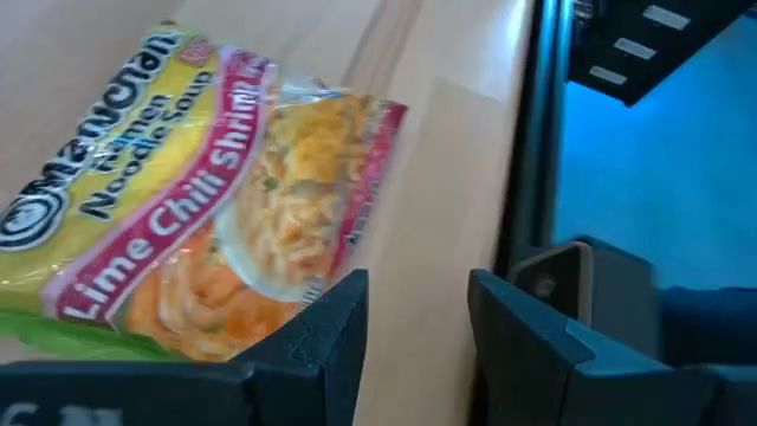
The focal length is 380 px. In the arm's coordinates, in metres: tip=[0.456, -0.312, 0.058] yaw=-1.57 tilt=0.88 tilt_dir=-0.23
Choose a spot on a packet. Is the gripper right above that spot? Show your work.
Packet: at (202, 225)
Where the gripper would land: (368, 328)
Error right in the image ≈ -0.065 m
Error up in the image ≈ 0.022 m
Image right, in the arm's axes = (cos(yaw), sin(yaw)) = (cos(-1.57), sin(-1.57)) = (0.001, -1.000)
Image up, in the arm's axes = (-sin(yaw), cos(yaw)) = (1.000, 0.001)
Move = error right × image right + error up × image up = -0.065 × (0.001, -1.000) + 0.022 × (1.000, 0.001) = (0.022, 0.065) m
Goal = tip + move = (0.456, -0.312) + (0.022, 0.065) = (0.478, -0.247) m
Length of the move = √(0.022² + 0.065²) = 0.069 m
Lined up (within 0.02 m)? 0.069 ≥ 0.02, so no
